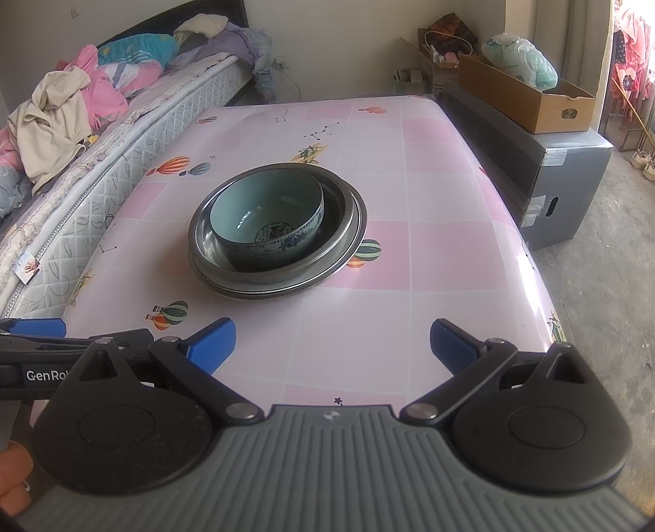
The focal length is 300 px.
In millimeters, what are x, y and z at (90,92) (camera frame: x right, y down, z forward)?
(-867, -572, 731)

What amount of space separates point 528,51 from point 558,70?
540 mm

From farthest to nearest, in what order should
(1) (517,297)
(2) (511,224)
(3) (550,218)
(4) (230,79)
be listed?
(4) (230,79), (3) (550,218), (2) (511,224), (1) (517,297)

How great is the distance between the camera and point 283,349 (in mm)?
260

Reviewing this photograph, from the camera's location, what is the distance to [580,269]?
0.796m

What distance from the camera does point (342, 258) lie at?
27.1 centimetres

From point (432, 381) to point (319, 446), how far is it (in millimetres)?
208

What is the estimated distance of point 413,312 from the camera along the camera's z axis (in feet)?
0.883

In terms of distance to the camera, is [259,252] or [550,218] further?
[550,218]

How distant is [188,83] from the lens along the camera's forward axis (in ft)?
3.243

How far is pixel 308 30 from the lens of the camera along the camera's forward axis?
1512 mm

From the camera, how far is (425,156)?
0.440 meters

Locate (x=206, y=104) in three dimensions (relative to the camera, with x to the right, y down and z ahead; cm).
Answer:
(-54.6, -64.1, 115.3)

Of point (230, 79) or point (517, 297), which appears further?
point (230, 79)

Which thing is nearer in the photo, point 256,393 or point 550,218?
point 256,393

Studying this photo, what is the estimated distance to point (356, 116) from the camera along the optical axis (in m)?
0.570

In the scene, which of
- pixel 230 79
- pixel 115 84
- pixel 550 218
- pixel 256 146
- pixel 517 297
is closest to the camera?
pixel 517 297

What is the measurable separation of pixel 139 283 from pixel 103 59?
176.5cm

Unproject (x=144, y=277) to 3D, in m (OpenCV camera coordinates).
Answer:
(-0.237, 0.033, 0.337)

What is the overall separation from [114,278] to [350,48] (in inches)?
72.04

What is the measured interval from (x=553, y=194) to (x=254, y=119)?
32.05 inches

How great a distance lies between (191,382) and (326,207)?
259 mm

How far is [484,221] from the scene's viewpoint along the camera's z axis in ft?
1.094
